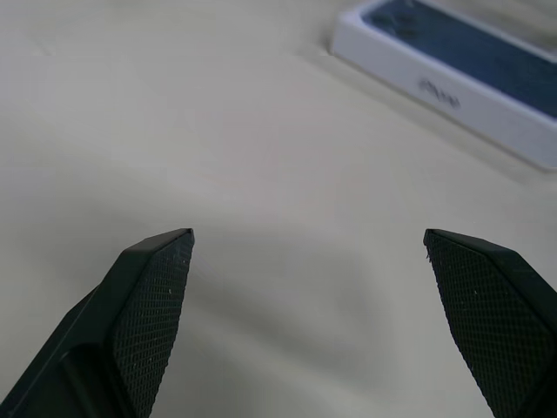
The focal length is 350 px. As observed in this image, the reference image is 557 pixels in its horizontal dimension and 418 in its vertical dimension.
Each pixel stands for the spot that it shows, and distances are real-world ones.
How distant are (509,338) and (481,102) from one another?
189mm

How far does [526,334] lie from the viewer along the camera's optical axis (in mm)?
61

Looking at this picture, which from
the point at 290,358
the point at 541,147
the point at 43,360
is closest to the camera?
the point at 43,360

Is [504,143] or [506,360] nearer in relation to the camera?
[506,360]

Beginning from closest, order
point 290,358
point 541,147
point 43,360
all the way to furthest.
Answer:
point 43,360
point 290,358
point 541,147

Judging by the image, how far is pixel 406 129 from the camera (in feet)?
0.693

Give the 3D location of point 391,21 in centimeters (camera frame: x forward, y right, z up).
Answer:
(23.7, 7.8, 13.4)

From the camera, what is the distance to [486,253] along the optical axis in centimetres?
7.6

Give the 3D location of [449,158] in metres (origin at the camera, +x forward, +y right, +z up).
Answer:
(0.203, 0.101, 0.032)

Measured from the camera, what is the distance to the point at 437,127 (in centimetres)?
21.6

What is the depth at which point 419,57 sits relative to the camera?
0.217m

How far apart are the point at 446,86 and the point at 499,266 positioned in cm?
18.3

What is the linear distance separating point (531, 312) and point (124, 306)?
0.239 feet

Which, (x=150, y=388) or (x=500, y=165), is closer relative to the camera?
(x=150, y=388)

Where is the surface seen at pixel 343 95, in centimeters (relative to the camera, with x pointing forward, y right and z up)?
(22.1, 4.1, 7.6)

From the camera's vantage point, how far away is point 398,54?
223 mm

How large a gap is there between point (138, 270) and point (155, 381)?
2.4 centimetres

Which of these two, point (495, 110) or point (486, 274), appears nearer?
point (486, 274)

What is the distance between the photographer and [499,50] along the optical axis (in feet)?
0.773

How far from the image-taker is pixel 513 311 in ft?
0.212

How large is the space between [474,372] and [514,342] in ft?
0.055

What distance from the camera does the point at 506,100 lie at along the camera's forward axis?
0.203m

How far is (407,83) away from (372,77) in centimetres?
2.4
